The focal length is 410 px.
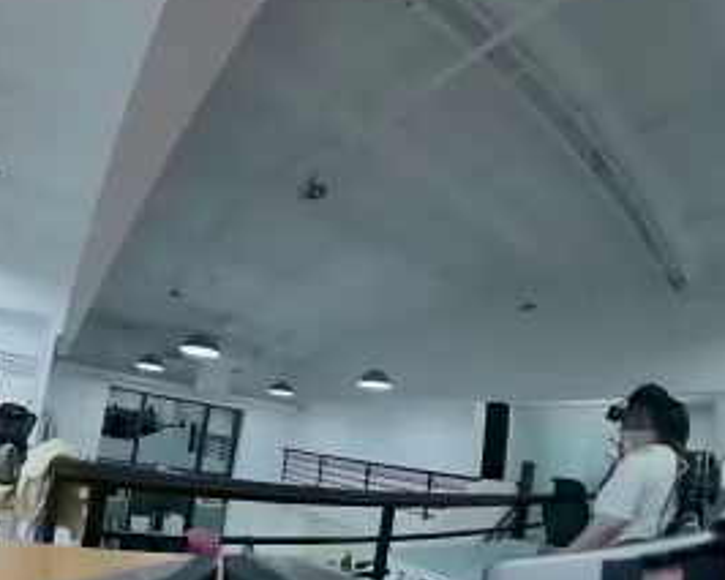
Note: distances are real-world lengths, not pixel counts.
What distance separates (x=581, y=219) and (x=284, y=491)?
3.785 m

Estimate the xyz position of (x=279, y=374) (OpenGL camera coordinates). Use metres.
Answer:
(-1.532, -1.609, -7.663)

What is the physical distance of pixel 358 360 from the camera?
6951 millimetres

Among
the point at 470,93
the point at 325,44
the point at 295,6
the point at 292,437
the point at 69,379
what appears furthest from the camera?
the point at 292,437

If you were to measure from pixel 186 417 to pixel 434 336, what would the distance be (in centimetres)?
443.3

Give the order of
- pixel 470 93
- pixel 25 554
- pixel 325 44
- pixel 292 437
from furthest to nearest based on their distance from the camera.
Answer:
1. pixel 292 437
2. pixel 470 93
3. pixel 325 44
4. pixel 25 554

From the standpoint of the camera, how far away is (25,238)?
4190 millimetres

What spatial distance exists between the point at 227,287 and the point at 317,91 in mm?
3581

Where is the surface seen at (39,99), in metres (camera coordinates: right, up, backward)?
(-2.513, 1.748, -2.612)

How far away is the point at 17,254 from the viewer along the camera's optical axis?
4124 millimetres

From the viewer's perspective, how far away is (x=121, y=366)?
6.220 meters

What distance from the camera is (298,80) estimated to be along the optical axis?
106.55 inches

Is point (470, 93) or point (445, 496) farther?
point (470, 93)

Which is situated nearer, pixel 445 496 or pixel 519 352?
pixel 445 496

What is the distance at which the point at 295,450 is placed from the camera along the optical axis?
23.587 ft

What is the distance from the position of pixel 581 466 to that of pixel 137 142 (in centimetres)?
638.2

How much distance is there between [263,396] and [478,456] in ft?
12.788

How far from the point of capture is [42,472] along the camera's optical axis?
93.5 cm

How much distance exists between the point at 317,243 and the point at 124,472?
3.754m

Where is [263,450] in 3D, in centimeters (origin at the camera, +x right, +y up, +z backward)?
(-171.8, -298.2, -709.8)

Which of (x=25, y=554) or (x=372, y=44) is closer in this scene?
(x=25, y=554)

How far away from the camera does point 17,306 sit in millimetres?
4031

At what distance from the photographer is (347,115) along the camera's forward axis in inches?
119.04
